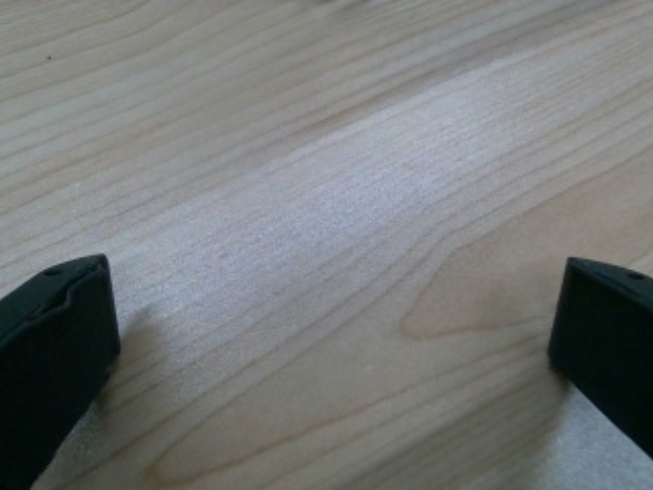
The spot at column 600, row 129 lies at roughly 129 mm from the camera.
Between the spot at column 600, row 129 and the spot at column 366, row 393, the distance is 99 mm.
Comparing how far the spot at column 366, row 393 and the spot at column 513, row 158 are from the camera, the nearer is the spot at column 366, row 393.
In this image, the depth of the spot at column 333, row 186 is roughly 114 mm.
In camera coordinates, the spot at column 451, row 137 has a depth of 124 mm.
